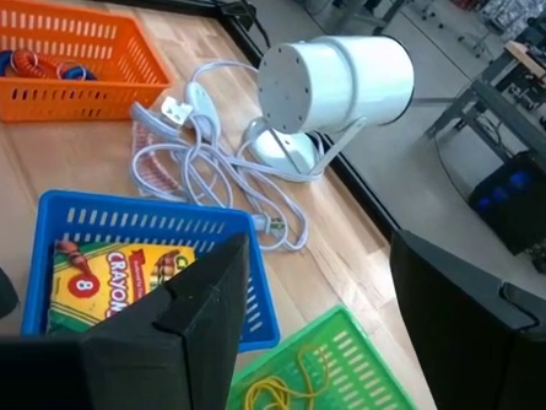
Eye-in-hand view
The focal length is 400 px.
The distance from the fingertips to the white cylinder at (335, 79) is 30 cm.
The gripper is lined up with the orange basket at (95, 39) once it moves 22 cm to the left and 5 cm up.
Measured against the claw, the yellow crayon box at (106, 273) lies left.
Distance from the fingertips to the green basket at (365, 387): 26 cm.
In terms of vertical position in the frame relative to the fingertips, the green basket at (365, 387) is further down.
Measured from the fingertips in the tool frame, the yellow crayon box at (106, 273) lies 13 cm to the left, 9 cm down and 13 cm forward.
